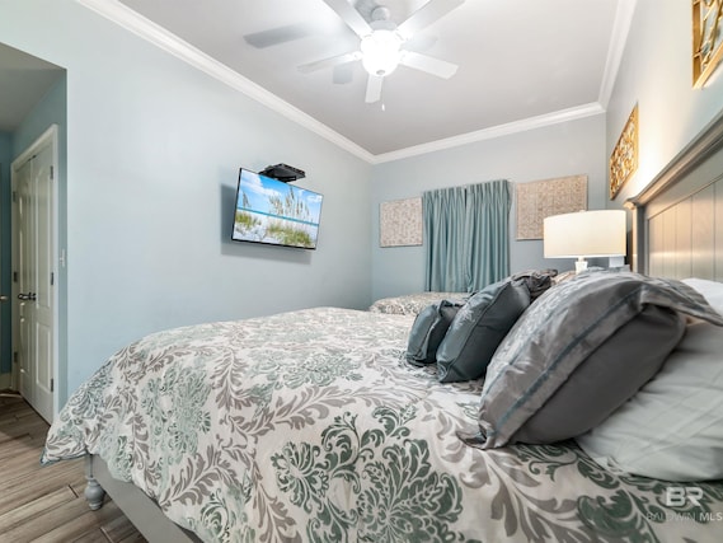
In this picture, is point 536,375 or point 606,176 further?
point 606,176

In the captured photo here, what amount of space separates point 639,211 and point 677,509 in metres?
1.73

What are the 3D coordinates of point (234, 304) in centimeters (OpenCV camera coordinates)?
(-116, 30, 283)

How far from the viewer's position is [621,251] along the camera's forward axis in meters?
2.06

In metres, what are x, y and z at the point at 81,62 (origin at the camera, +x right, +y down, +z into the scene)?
(-1.75, -1.30, 1.90)

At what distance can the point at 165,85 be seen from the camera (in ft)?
7.60

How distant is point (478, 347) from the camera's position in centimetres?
97

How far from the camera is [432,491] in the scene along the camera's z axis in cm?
62

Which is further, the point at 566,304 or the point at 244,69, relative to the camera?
the point at 244,69

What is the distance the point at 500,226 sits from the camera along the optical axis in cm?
383

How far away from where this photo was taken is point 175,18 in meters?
2.12

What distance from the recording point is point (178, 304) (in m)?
2.40

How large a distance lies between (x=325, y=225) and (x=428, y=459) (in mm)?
3481

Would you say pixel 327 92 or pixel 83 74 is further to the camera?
pixel 327 92

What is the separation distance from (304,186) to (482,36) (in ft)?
6.92

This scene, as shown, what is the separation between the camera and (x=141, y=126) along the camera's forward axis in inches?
85.5

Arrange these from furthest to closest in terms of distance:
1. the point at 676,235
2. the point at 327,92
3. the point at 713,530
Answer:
the point at 327,92 > the point at 676,235 > the point at 713,530

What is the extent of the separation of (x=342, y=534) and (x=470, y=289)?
356cm

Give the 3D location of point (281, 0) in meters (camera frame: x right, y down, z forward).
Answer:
(-0.51, -1.70, 1.99)

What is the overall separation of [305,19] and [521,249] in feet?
10.2

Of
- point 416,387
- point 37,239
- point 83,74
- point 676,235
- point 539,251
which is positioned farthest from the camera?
point 539,251

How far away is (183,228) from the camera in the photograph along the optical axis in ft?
7.99

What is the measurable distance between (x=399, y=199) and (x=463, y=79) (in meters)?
1.84
